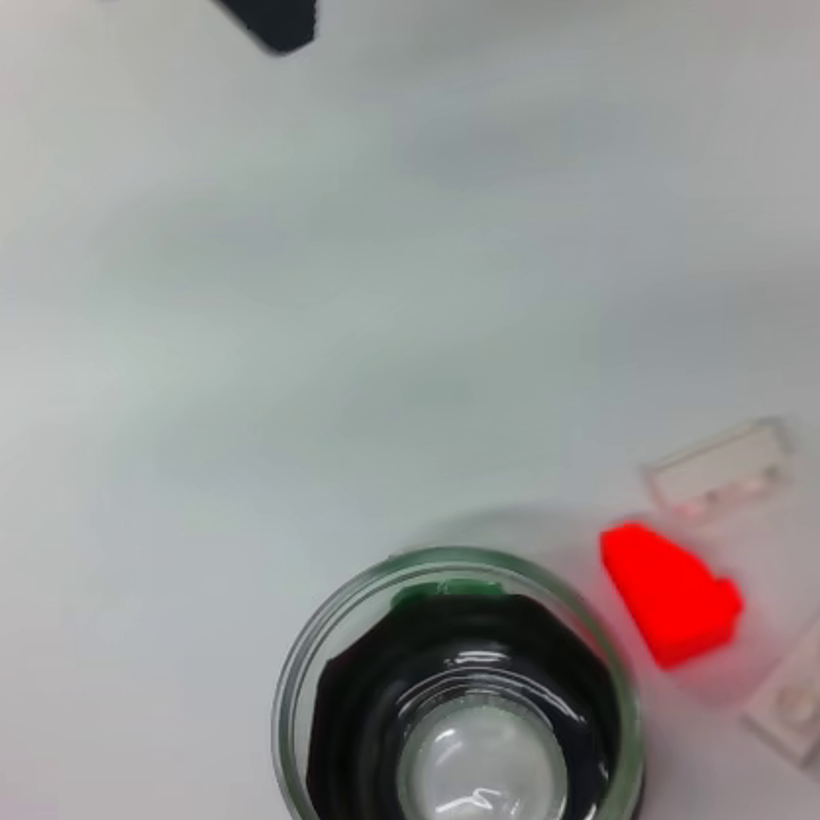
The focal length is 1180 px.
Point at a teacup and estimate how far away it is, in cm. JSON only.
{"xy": [458, 718], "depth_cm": 29.1}
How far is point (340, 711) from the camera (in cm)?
28.3
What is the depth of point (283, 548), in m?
0.33
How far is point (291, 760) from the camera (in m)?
0.26
